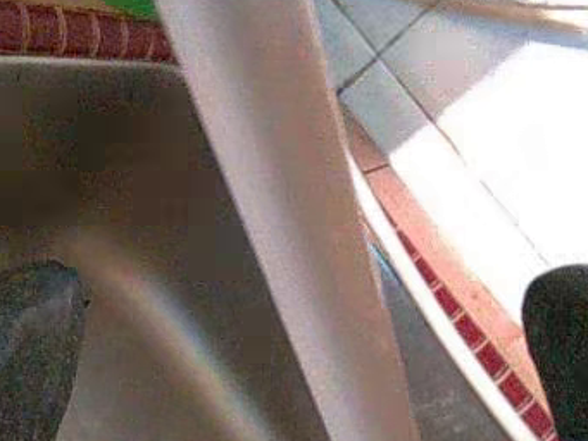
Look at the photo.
The spot at pixel (192, 340) appears at a camera distance of 405mm.
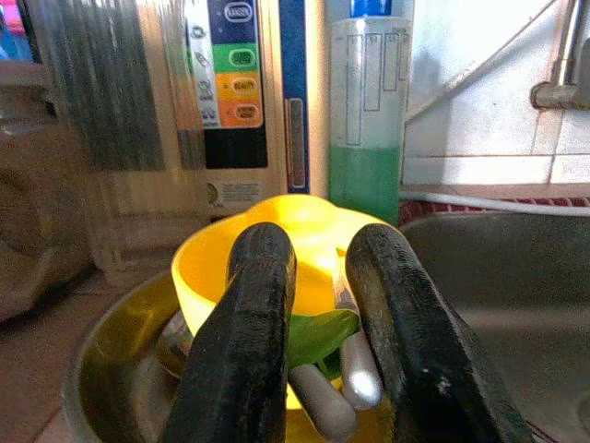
The spot at pixel (83, 27) appears at a camera distance of 209mm.
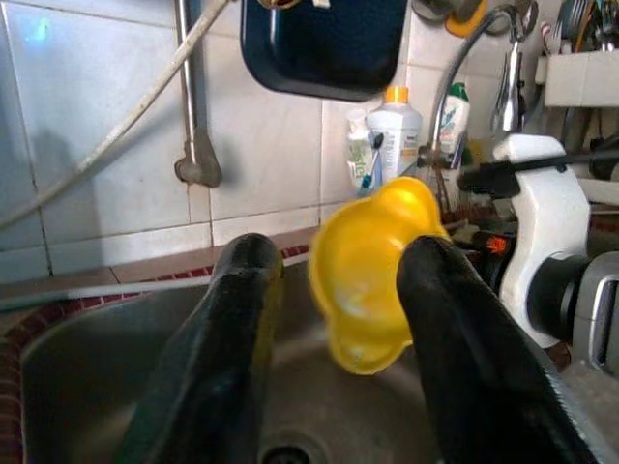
The spot at pixel (384, 80) appears at a camera distance of 618mm.
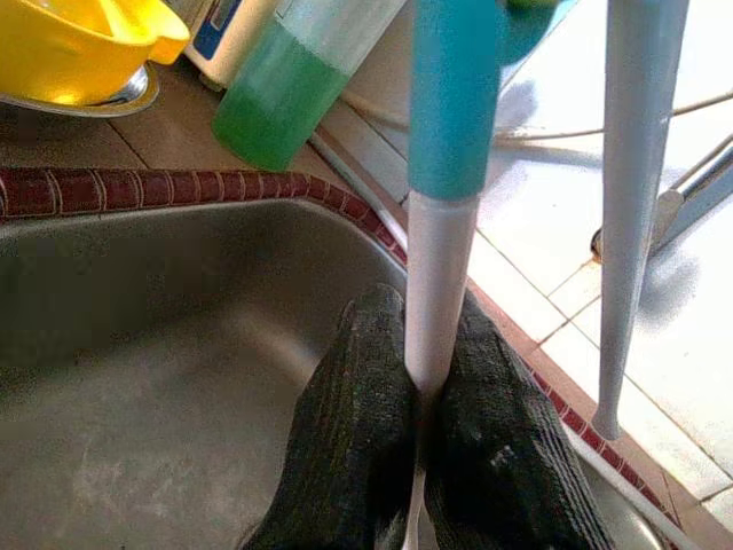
The slim white-and-teal toothbrush handle at pixel (441, 229) appears at a camera distance of 56mm.
